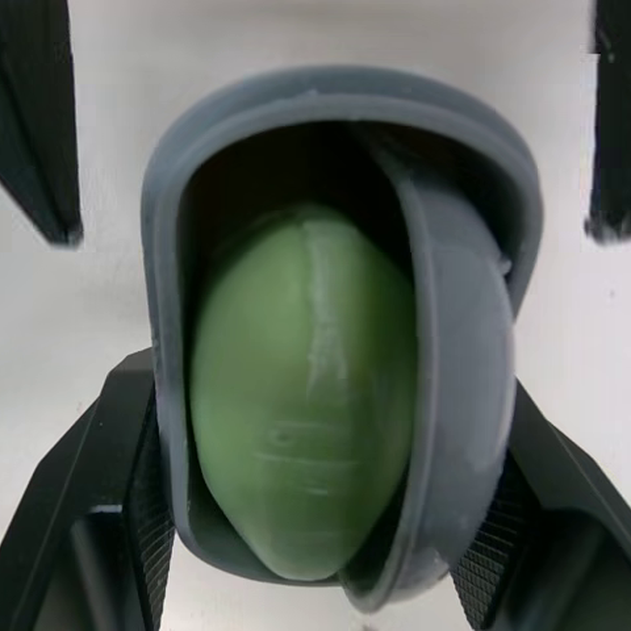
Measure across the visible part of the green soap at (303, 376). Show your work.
True span ≈ 4.5 cm
Edges: (303, 208), (303, 580)
Apparent span = 580 − 208 = 372 px
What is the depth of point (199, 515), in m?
0.067
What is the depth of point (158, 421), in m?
0.064
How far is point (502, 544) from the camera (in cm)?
6.1
